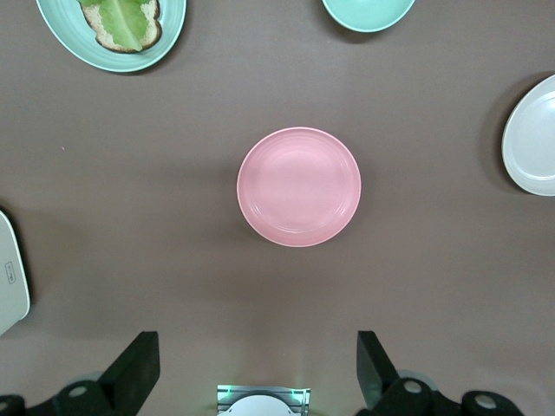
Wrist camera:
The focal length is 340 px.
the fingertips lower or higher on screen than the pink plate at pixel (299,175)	lower
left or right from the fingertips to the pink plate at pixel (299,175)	right
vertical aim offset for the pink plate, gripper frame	8.7 centimeters up
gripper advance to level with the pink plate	39.6 centimeters
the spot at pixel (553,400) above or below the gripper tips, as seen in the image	below
